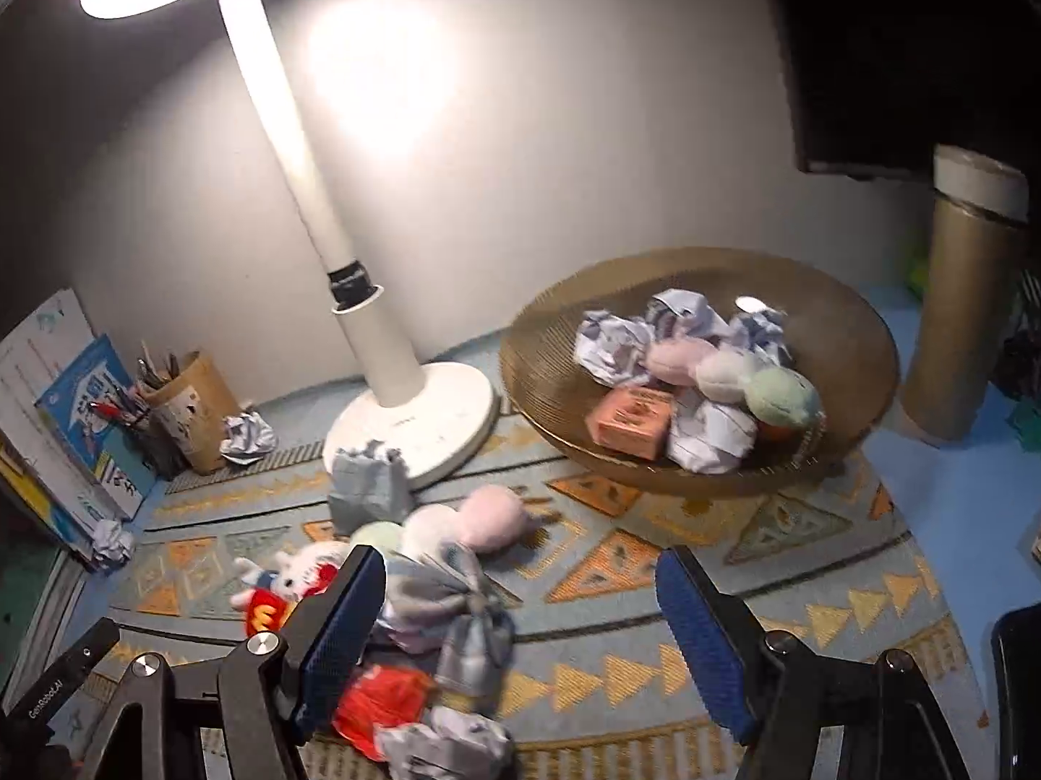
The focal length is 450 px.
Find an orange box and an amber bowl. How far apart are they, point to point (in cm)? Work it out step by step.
Orange box: pixel (630, 419), depth ≈ 27.7 cm
Amber bowl: pixel (838, 341), depth ≈ 26.2 cm
Offset across the image ≈ 17.6 cm
Depth offset = 27.7 - 26.2 = 1.5 cm
Straight-line distance = √(offset across the image² + depth offset²) = √(17.6² + 1.5²) = 17.7 cm
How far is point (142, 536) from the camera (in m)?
0.38
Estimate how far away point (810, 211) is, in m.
0.33
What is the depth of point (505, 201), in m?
0.35
